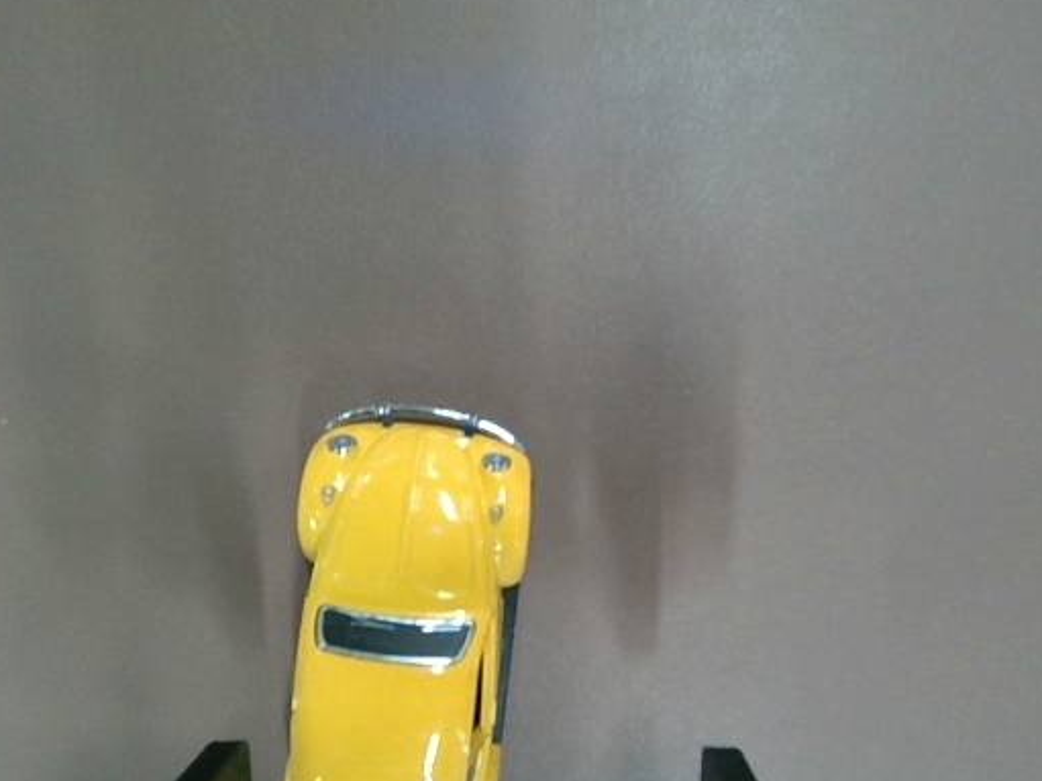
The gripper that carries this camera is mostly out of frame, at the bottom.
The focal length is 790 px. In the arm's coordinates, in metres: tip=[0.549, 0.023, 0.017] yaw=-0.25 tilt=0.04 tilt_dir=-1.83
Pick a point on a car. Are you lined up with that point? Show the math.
Car: pixel (404, 678)
Going straight down, the gripper lands at: (483, 765)
Error right in the picture ~ -0.013 m
Error up in the picture ~ 0.026 m
Picture right, in the arm's axes = (cos(yaw), sin(yaw)) = (cos(-0.25), sin(-0.25)) = (0.969, -0.247)
Picture up, in the arm's axes = (-sin(yaw), cos(yaw)) = (0.247, 0.969)
Move = error right * picture right + error up * picture up = -0.013 * (0.969, -0.247) + 0.026 * (0.247, 0.969) = (-0.006, 0.028) m
New position = tip + move = (0.549, 0.023) + (-0.006, 0.028) = (0.543, 0.051) m
Distance to move = sqrt((-0.006)**2 + 0.028**2) = 0.029 m
Lined up (within 0.02 m)? 0.029 >= 0.02, so no
